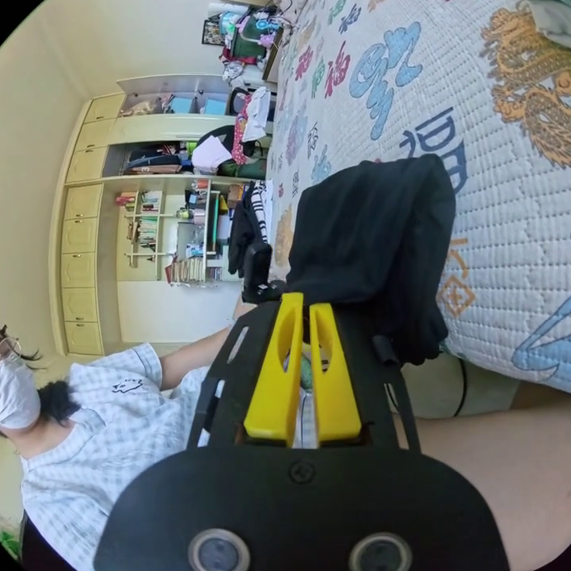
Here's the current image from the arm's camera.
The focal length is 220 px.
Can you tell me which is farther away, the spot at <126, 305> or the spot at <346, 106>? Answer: The spot at <126, 305> is the farther one.
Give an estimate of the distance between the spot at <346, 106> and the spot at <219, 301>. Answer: Roughly 2.45 metres in a straight line.
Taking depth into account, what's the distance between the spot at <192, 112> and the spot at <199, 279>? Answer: approx 1.83 metres
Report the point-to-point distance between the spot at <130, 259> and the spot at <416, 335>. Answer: They're about 2.89 metres apart.
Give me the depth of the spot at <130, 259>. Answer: About 2.28 metres from the camera.
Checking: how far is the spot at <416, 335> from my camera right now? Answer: Depth: 0.14 metres.
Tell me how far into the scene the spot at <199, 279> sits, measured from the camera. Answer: Around 2.07 metres.
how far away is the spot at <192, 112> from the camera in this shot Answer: 1.93 metres.
